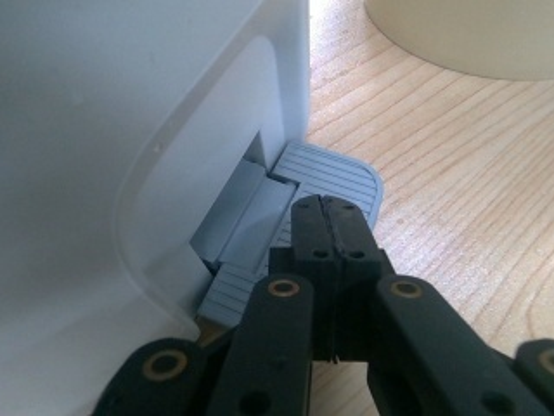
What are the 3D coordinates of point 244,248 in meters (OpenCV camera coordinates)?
(-0.009, 0.011, 0.102)

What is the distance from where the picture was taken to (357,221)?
0.297 ft

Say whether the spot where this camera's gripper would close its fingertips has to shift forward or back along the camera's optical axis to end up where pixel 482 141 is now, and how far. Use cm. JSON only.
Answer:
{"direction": "forward", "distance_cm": 3.1}

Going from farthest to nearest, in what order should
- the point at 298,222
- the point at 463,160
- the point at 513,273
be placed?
the point at 463,160
the point at 513,273
the point at 298,222

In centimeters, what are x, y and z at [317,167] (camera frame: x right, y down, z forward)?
(1.4, -1.4, 12.8)

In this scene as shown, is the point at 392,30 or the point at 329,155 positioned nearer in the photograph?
the point at 329,155

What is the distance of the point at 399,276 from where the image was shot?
0.242 feet

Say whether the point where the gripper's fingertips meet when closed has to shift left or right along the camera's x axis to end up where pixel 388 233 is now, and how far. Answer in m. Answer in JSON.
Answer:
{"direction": "right", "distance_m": 0.027}

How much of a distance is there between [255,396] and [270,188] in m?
0.079

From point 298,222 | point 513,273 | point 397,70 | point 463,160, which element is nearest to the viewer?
point 298,222

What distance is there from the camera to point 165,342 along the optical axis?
0.061 metres

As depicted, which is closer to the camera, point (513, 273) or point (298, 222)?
point (298, 222)

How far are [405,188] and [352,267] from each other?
0.073 m

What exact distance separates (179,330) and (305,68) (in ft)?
0.264

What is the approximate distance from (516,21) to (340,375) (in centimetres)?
13.8

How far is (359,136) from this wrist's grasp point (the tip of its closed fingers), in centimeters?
5.8

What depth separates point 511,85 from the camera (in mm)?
155

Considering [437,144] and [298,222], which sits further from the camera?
[437,144]

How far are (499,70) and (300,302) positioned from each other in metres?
0.146

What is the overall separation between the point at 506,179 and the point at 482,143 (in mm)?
18

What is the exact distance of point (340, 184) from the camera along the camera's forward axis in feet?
0.384

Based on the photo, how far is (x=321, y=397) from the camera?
10.7 cm

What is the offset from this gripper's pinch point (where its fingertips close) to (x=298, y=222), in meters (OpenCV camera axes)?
(-0.007, -0.004, -0.023)

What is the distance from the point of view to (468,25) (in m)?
0.144

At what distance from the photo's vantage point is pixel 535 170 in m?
0.135

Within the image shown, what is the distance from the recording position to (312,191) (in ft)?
0.372

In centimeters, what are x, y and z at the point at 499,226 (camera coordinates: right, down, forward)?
(7.6, 0.6, 12.6)
